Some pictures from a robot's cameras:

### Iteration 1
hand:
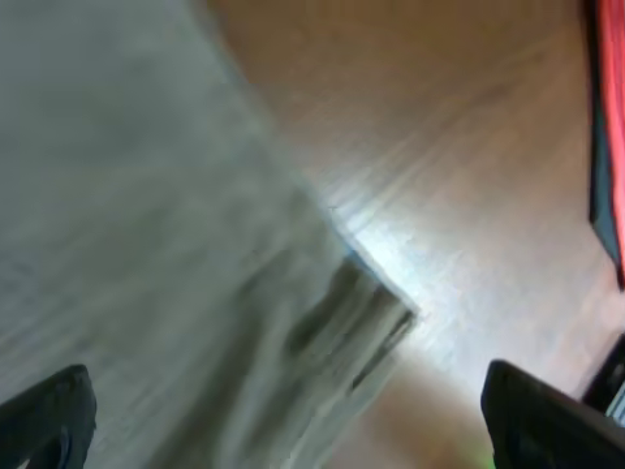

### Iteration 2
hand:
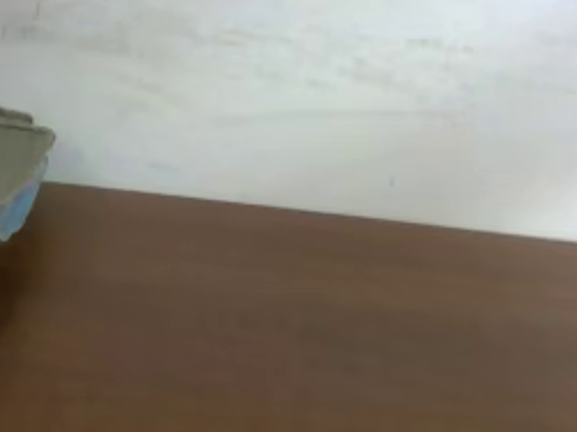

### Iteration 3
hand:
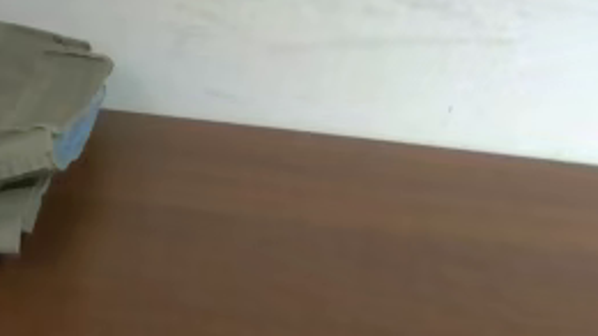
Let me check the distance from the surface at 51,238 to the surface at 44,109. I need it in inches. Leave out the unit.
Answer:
3.3
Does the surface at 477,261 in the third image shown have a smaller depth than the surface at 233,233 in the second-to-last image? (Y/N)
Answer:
Y
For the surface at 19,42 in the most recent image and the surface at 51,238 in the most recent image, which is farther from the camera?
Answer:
surface at 19,42 in the most recent image
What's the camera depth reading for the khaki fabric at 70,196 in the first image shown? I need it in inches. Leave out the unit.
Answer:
6.3
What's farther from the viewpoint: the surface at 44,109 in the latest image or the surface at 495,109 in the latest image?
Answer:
surface at 495,109 in the latest image
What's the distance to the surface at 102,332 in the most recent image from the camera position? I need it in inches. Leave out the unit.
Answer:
14.7
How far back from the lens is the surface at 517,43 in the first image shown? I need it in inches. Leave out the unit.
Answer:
11.7
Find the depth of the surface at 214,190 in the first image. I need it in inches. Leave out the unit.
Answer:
7.6
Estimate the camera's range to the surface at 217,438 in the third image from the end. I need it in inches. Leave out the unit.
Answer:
8.2
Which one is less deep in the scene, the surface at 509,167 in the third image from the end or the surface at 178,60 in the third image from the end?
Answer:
surface at 178,60 in the third image from the end
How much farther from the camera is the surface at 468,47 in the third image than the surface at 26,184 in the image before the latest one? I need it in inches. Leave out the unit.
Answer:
6.1
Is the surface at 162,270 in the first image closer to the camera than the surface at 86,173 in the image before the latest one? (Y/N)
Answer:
Y
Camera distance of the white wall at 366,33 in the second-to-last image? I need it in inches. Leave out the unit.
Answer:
23.2
